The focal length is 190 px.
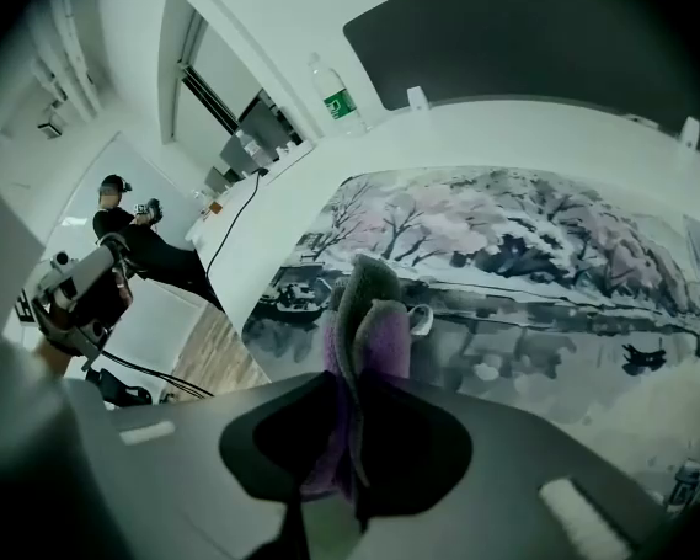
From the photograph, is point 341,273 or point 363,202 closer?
point 341,273

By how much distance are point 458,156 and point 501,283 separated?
18.3 cm

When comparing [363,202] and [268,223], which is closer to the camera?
[363,202]

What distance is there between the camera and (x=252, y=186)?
2.467 feet

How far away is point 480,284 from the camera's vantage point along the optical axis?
0.114 metres

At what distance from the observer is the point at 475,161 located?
6.80 inches

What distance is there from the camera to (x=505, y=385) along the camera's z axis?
0.255 ft

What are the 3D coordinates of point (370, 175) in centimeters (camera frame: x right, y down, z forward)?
(3.2, -15.9, 26.1)

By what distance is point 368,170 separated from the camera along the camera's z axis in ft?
0.897

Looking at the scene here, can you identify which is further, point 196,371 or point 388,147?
point 196,371

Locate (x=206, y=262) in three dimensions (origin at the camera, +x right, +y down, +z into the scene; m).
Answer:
(-0.473, -0.057, 0.522)

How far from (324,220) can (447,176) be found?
167 millimetres

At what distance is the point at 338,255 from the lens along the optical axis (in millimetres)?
200

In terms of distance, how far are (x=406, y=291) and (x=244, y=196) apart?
2.914 ft

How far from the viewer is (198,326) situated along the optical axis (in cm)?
220.0

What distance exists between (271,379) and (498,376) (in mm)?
184

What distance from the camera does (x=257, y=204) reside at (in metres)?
0.509
